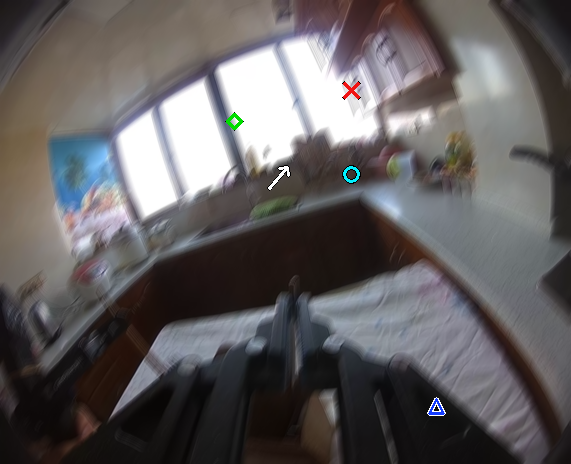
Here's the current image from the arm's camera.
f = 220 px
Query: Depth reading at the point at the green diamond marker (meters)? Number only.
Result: 1.52
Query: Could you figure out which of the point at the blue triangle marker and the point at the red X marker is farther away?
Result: point at the red X marker
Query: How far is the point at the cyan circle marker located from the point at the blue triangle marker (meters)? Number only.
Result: 1.50
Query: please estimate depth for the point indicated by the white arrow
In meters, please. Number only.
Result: 1.51
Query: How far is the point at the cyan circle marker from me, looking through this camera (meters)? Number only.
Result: 1.40
